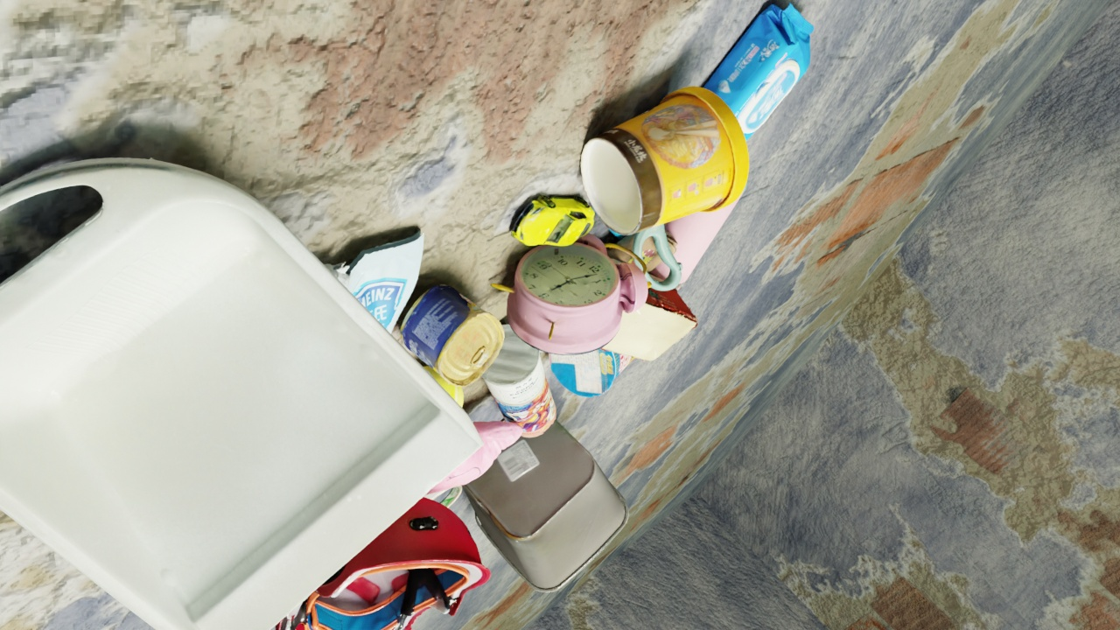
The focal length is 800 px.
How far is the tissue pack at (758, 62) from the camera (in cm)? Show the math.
Opposite edges: (804, 17), (729, 108)
True size parallel to the image plane: about 12.0 cm
Apparent size = sqrt((804 - 729)^2 + (108 - 17)^2) = 118 px
Distance from the camera = focal length * true size / apparent size = 800 * 12.0 / 118 = 81.4 cm
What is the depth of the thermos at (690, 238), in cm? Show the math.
Opposite edges: (734, 203), (680, 284)
True size parallel to the image plane: about 11.9 cm
Apparent size = sqrt((734 - 680)^2 + (284 - 203)^2) = 97 px
Distance from the camera = focal length * true size / apparent size = 800 * 11.9 / 97 = 98.1 cm
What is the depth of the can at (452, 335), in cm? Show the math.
Opposite edges: (411, 306), (492, 363)
True size parallel to the image plane: about 9.2 cm
Apparent size = sqrt((492 - 411)^2 + (363 - 306)^2) = 99 px
Distance from the camera = focal length * true size / apparent size = 800 * 9.2 / 99 = 74.3 cm
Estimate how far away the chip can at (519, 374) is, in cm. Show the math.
Opposite edges: (502, 327), (555, 420)
True size parallel to the image plane: about 12.7 cm
Apparent size = sqrt((555 - 502)^2 + (420 - 327)^2) = 107 px
Distance from the camera = focal length * true size / apparent size = 800 * 12.7 / 107 = 95.0 cm
